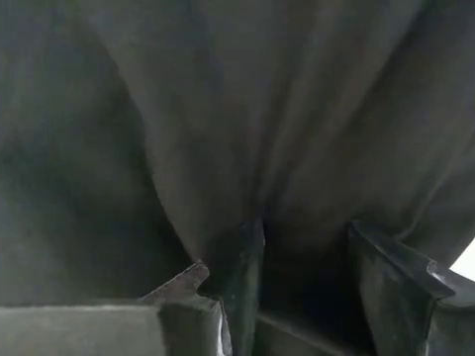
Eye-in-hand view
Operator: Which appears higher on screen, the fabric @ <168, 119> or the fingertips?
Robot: The fabric @ <168, 119> is higher in the photo.
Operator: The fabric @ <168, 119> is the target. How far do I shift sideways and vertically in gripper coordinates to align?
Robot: Move the gripper 45 mm to the left and 39 mm up.
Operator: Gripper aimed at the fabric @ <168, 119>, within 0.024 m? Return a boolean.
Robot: False
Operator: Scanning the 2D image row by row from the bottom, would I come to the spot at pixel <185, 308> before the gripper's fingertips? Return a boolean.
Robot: True.
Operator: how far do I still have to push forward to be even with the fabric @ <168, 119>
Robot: Estimated 9 mm.
